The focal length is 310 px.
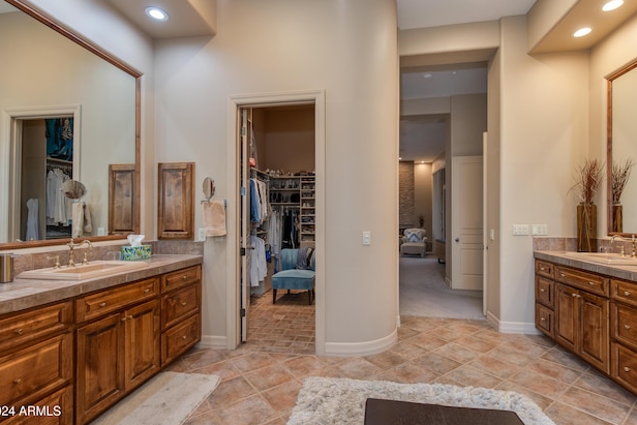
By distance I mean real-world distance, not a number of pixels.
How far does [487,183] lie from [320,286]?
2656 mm

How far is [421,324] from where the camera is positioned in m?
3.80

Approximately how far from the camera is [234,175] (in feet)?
10.1

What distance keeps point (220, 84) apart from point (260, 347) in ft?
8.92

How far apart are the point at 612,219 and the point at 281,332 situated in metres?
3.62

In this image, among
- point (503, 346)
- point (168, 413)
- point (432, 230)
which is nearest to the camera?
point (168, 413)

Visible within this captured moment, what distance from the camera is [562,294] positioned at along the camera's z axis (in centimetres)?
299

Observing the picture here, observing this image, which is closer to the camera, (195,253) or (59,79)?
(59,79)

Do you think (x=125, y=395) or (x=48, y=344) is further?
(x=125, y=395)

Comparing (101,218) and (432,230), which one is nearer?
(101,218)

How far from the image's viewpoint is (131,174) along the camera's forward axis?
3.00 m

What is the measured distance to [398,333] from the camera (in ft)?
11.5

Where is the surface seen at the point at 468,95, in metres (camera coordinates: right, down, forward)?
(2.67, -2.08, 5.46)

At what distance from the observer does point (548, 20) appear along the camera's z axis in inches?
120

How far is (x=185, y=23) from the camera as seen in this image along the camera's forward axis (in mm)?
2938

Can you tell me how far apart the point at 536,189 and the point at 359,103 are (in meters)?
2.28

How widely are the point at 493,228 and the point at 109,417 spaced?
4138 mm

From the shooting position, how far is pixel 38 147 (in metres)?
2.23

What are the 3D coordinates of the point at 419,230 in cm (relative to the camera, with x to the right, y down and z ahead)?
(340, 59, 1042)

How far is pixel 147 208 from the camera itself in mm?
3135

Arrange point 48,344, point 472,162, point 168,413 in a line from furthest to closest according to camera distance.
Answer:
1. point 472,162
2. point 168,413
3. point 48,344

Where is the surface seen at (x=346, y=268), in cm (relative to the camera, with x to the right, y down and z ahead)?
(27, 53, 295)

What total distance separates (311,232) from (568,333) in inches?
156
